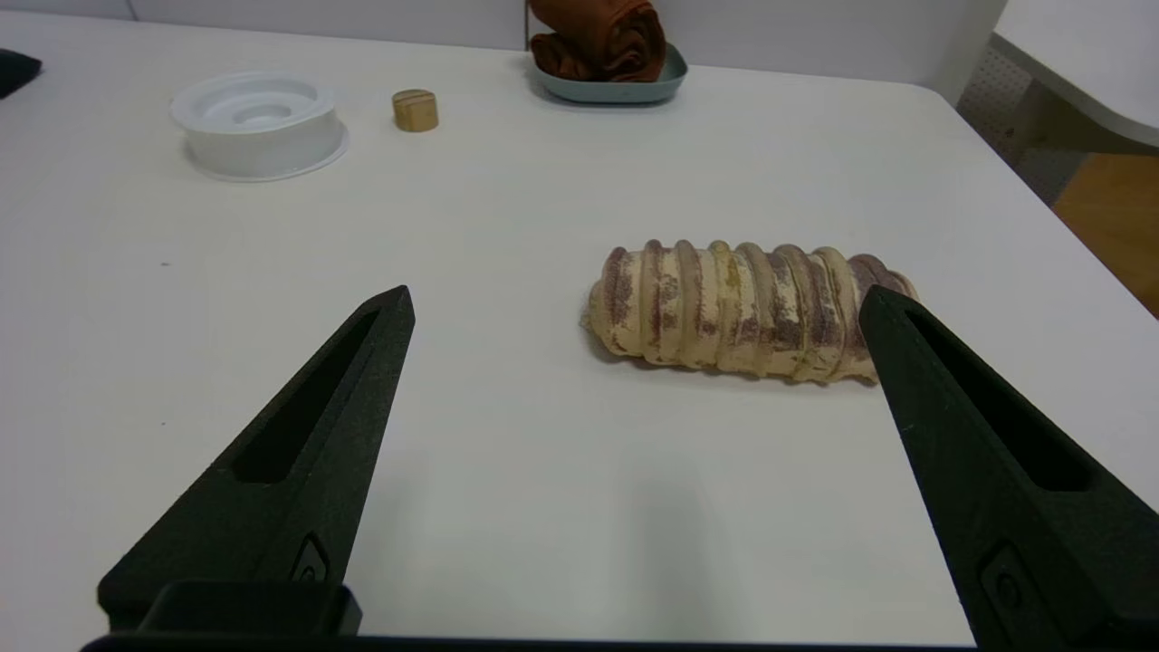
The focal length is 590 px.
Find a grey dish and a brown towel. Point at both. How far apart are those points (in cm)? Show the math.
Grey dish: at (581, 91), depth ≈ 47.8 cm
Brown towel: at (605, 46), depth ≈ 45.9 cm
Difference across the image ≈ 3.4 cm
Depth difference = 47.8 - 45.9 = 1.9 cm
Straight-line distance = √(difference across the image² + depth difference²) = √(3.4² + 1.9²) = 3.9 cm
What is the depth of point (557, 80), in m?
0.476
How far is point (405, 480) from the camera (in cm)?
22.5
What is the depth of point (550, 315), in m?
0.297
